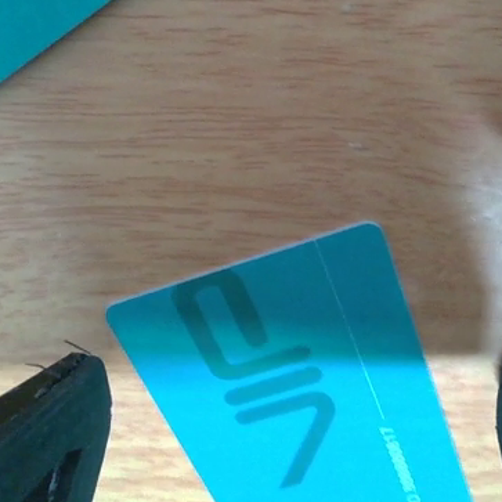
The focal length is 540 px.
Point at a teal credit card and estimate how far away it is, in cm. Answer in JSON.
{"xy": [281, 365], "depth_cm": 10.6}
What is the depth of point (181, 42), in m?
0.082
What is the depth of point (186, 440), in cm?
11.3
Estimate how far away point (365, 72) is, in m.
0.085
